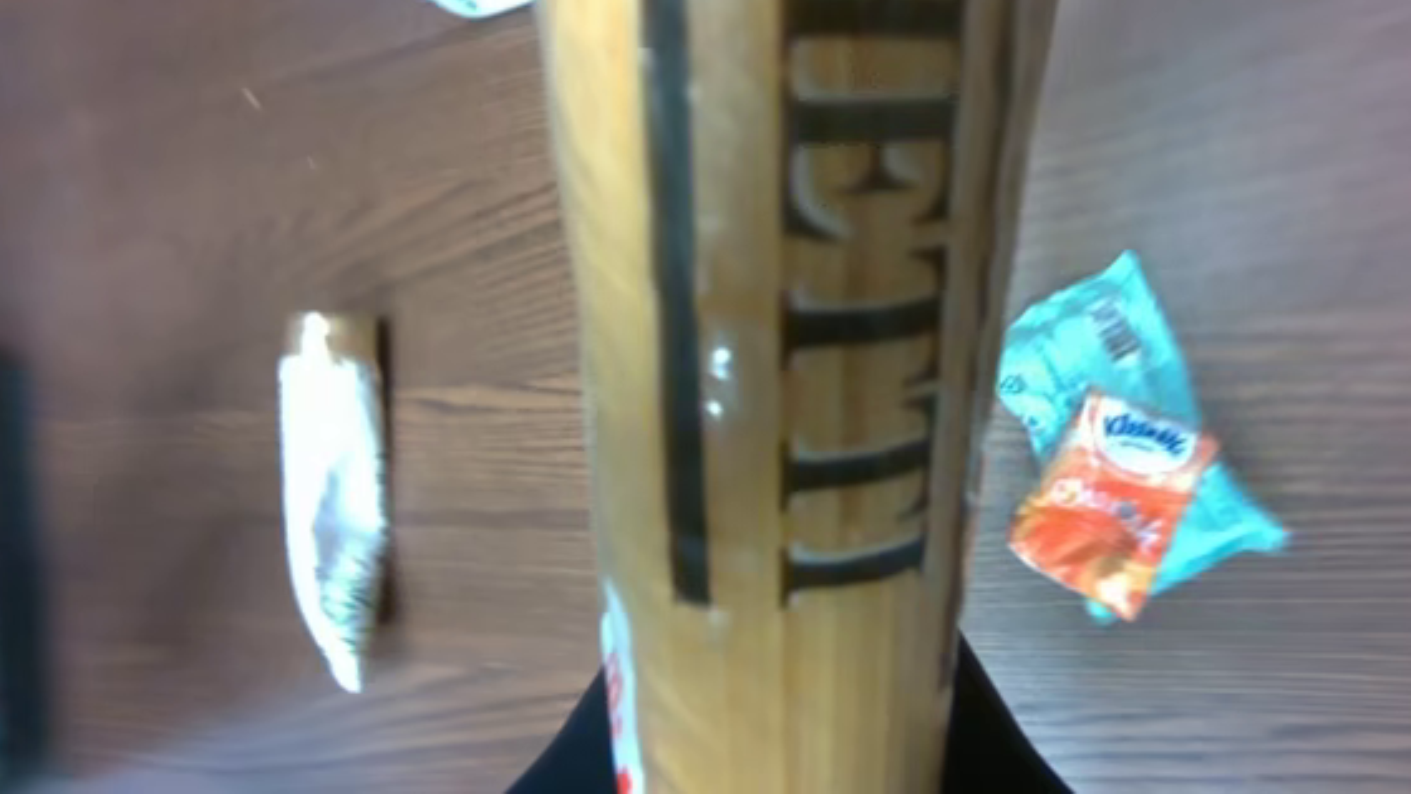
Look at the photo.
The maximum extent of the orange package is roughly 0.07 m.
